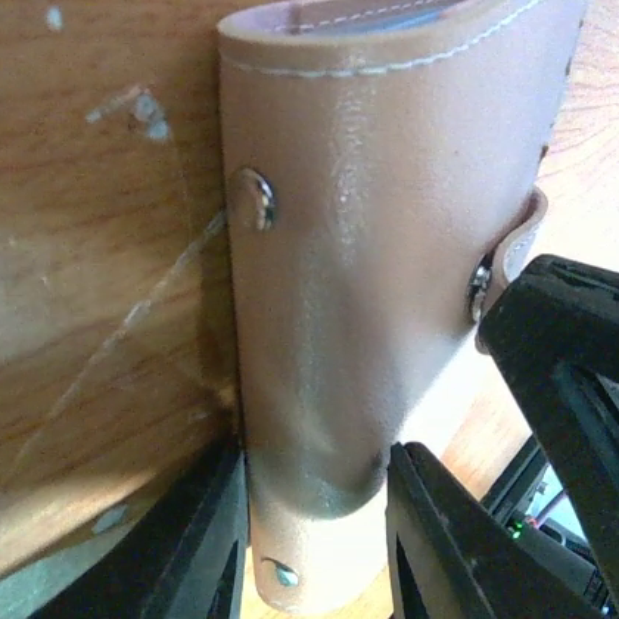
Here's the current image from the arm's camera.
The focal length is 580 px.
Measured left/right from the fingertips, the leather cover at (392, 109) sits 7 millimeters to the right.
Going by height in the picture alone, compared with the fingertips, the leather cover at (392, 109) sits higher.
